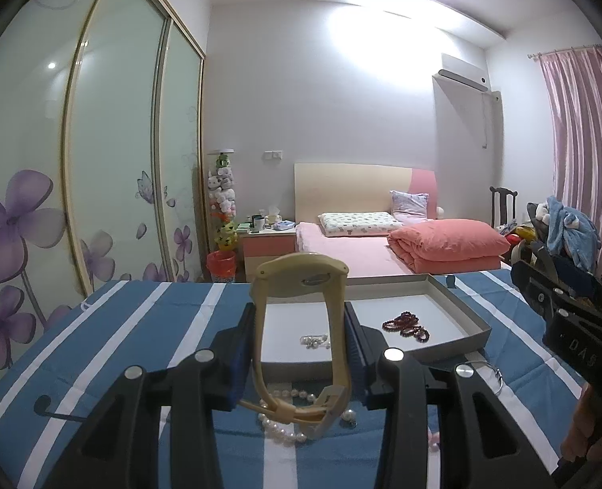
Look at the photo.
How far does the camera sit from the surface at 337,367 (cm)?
10.0 centimeters
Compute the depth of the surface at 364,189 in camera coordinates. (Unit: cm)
222.0 centimeters
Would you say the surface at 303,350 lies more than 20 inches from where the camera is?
nope
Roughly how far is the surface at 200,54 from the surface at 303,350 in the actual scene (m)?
2.597 meters
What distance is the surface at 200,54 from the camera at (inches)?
66.3 inches
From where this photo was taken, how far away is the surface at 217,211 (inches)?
81.9 inches
